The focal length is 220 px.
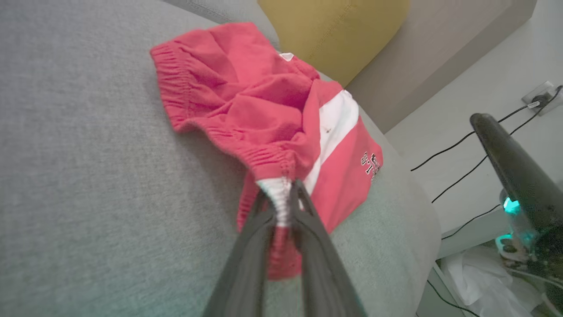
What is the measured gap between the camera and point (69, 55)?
129 mm

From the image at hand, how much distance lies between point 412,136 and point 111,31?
961 mm

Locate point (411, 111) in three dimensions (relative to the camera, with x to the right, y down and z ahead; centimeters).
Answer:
(50.7, -22.0, 82.9)

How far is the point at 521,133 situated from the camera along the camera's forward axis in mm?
646

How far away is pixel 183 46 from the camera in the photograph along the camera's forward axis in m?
0.16

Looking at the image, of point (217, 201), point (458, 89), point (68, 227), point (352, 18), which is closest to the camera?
point (68, 227)

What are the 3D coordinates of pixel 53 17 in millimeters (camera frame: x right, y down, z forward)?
(-161, -106, 139)

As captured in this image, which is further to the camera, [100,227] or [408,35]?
[408,35]

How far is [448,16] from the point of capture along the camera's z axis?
0.61 metres

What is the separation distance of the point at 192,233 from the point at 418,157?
3.132 feet

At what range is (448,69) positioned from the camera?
679 mm

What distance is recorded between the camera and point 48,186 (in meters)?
0.09

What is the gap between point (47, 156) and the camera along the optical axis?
0.306 ft

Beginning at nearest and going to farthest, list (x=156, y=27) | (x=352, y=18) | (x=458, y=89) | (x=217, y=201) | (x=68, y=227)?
(x=68, y=227) < (x=217, y=201) < (x=156, y=27) < (x=352, y=18) < (x=458, y=89)

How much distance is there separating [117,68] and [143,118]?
47 mm

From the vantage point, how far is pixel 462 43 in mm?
601

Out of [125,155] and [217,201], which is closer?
[125,155]

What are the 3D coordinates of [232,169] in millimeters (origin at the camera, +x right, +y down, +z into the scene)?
(-36, 1, 161)

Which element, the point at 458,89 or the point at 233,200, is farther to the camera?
the point at 458,89

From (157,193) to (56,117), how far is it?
0.205 ft

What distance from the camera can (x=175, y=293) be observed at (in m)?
0.10

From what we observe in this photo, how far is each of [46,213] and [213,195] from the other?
0.08 m

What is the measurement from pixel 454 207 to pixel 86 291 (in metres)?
1.03
